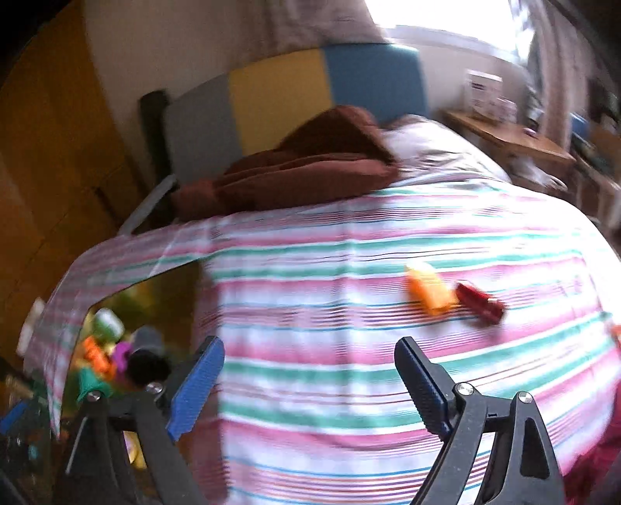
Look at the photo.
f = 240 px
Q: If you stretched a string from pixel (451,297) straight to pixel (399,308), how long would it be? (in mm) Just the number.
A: 61
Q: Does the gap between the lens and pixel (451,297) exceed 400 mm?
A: No
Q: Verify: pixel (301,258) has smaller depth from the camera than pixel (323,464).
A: No
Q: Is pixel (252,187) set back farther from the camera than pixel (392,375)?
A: Yes
